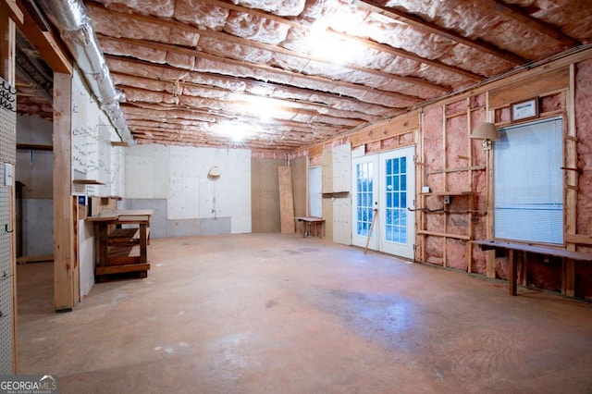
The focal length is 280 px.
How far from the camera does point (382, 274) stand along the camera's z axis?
4.24 m

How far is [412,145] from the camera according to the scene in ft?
16.7

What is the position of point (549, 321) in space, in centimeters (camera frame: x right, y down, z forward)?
(234, 115, 261)

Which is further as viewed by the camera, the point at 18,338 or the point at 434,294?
the point at 434,294

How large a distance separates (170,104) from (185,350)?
4048 millimetres

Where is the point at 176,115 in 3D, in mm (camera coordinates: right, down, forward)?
(-2264, -1547, 5344)

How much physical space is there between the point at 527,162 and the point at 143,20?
4.54 meters

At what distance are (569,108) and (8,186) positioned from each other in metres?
5.09

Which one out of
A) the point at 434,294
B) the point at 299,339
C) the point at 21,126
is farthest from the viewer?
the point at 21,126

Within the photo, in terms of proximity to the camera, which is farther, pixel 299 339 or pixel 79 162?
pixel 79 162

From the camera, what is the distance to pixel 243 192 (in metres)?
9.04

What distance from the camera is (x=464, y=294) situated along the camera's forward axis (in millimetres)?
3336

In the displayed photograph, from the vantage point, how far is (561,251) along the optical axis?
3.07m

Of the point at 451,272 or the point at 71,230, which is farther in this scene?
the point at 451,272

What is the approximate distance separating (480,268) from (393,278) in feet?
4.09

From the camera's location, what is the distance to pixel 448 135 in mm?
4469

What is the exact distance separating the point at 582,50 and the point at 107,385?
5.19 meters

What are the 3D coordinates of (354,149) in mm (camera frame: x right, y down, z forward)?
(1353, -1098, 6516)

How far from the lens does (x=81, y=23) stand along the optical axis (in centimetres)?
223

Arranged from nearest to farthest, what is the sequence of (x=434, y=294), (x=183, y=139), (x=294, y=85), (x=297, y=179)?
(x=434, y=294) → (x=294, y=85) → (x=183, y=139) → (x=297, y=179)

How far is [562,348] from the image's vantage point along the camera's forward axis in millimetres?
2148

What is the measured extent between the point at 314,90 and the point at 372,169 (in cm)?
241

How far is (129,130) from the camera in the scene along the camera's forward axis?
257 inches
